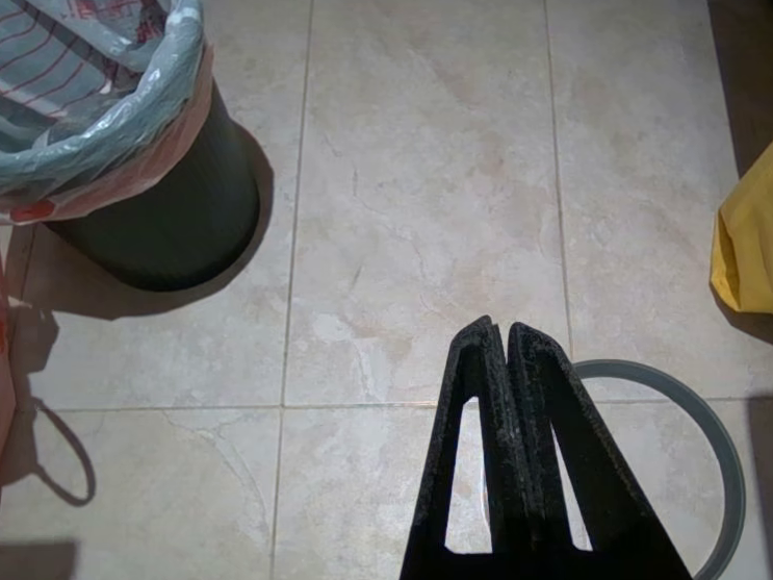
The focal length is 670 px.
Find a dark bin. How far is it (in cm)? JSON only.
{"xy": [169, 235], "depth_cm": 63.0}
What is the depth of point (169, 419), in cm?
70.1
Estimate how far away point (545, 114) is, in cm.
80.0
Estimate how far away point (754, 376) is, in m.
0.704
